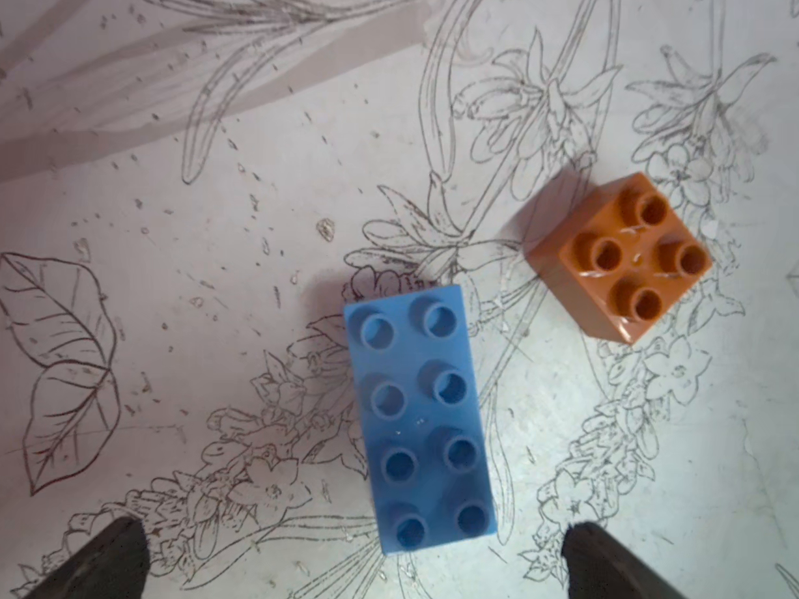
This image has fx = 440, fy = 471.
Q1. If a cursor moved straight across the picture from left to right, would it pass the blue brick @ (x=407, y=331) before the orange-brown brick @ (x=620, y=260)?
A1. yes

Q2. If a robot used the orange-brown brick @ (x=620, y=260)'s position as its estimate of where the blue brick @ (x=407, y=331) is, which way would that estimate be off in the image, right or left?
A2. right

